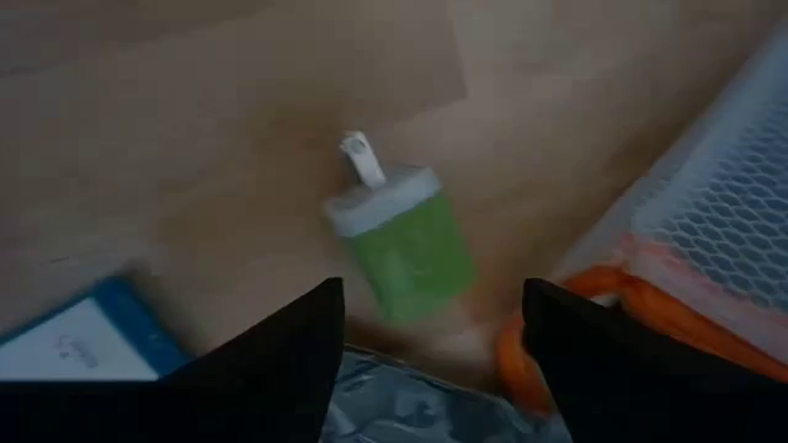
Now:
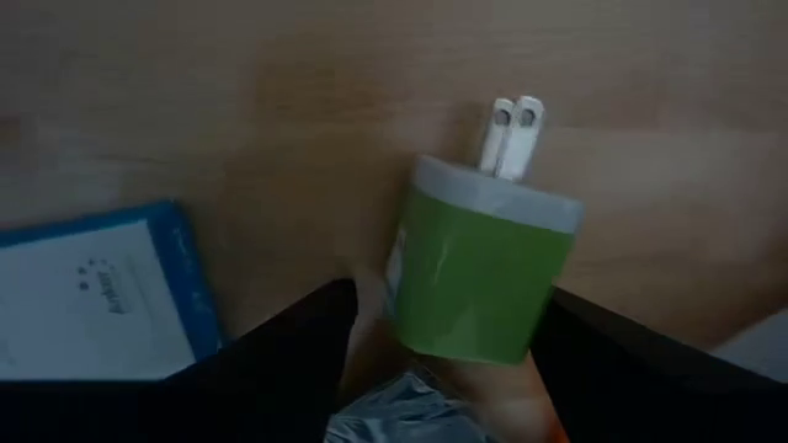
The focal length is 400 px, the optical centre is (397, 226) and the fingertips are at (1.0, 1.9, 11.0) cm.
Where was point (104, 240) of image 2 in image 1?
[64, 322]
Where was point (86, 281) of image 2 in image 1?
[65, 351]
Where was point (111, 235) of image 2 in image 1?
[68, 317]
